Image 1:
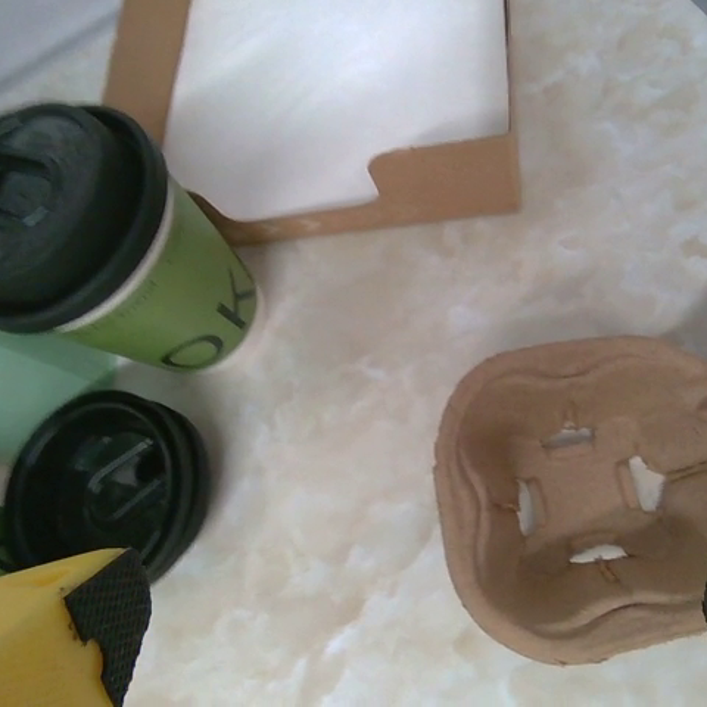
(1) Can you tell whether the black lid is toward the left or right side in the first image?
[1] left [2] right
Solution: [1]
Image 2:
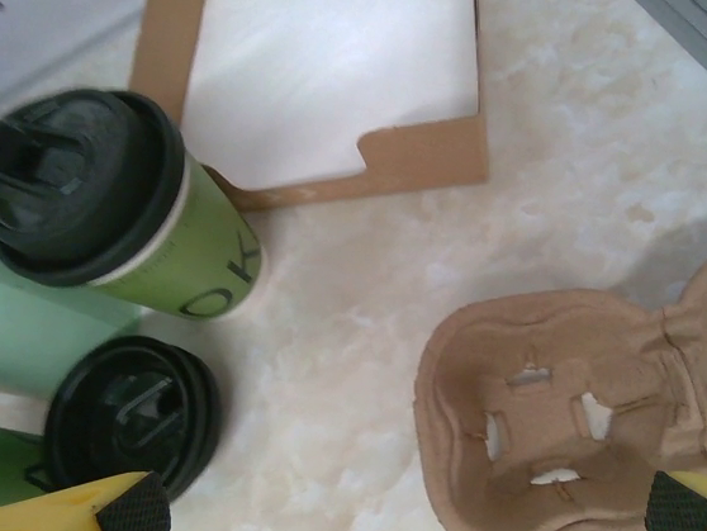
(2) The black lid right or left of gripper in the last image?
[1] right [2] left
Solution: [2]
